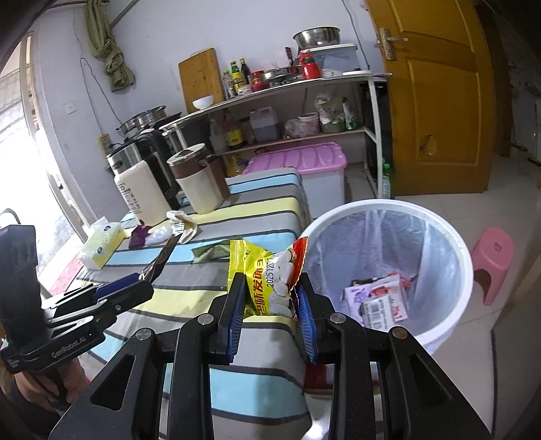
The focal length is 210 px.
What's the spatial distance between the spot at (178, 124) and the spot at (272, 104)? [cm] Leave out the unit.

61.1

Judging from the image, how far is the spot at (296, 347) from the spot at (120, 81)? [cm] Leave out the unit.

195.7

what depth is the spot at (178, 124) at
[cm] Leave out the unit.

96.5

